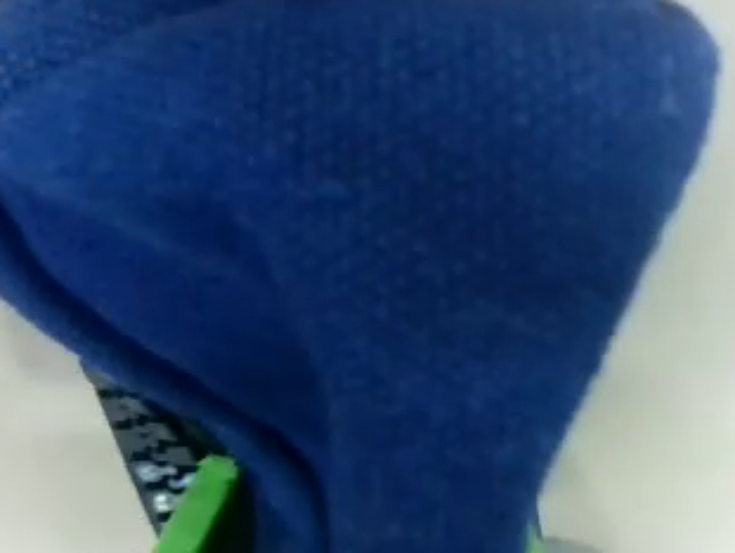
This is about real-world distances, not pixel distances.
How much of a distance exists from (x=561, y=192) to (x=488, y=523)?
37 millimetres

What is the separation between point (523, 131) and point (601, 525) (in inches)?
5.00

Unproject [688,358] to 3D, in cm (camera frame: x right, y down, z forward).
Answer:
(6.2, 1.6, 15.5)

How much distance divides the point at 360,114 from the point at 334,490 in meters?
0.041

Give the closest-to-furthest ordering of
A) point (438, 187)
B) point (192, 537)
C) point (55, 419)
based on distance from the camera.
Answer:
point (438, 187), point (192, 537), point (55, 419)

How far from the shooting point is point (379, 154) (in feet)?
0.235

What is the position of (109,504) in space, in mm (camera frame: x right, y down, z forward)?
(-51, 45, 158)

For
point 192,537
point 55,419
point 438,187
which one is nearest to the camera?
point 438,187

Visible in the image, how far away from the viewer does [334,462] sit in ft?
0.286

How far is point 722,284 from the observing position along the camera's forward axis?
149 millimetres

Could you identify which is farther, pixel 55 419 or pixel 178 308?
pixel 55 419

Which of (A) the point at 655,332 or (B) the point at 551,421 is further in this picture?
(A) the point at 655,332

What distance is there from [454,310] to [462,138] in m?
0.016

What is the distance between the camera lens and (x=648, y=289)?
147 millimetres

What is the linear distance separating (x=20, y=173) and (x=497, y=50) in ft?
0.155

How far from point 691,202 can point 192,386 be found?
92mm

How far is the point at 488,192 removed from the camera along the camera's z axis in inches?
2.87

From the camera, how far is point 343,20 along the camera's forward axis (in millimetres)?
71

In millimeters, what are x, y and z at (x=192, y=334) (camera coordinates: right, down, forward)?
(-19, 6, 90)

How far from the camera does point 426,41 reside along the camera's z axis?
0.070m

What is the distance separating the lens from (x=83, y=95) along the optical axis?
7.4cm

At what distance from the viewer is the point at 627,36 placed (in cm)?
7.1
